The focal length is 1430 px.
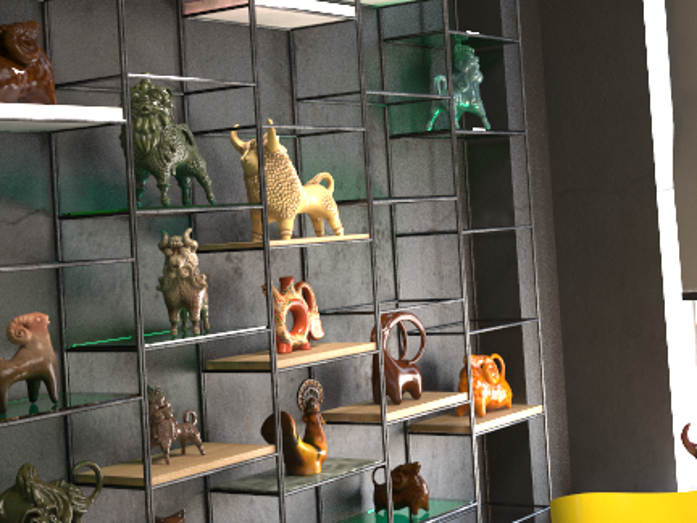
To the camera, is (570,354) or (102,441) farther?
(570,354)

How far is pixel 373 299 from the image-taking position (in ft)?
14.2

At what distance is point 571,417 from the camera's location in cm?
545

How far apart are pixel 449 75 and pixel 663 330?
1.29 meters

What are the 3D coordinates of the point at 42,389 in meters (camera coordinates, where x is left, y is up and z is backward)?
(0.76, -0.32, -3.64)

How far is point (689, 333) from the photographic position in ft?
17.6

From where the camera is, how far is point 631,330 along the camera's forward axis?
17.3 ft

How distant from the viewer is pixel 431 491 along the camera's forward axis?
5.02 meters

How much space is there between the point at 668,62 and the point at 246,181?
73.5 inches

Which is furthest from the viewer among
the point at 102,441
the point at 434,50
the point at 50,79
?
the point at 434,50

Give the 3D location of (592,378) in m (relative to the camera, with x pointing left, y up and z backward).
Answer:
(-0.92, -0.44, -5.38)

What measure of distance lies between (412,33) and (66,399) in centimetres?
210

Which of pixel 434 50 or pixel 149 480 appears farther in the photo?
pixel 434 50

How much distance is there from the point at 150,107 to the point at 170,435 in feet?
2.78

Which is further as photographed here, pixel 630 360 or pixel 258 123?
pixel 630 360

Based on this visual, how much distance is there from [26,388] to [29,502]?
416 millimetres

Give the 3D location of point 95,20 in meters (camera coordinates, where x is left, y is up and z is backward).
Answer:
(0.67, 0.64, -3.82)

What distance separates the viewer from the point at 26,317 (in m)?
3.42

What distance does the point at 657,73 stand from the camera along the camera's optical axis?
5.23 metres

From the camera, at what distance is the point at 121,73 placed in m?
3.51

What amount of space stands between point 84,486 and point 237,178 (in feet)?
3.43

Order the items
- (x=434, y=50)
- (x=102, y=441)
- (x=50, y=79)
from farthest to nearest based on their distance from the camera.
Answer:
(x=434, y=50) → (x=102, y=441) → (x=50, y=79)

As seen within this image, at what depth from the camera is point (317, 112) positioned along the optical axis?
4572 millimetres
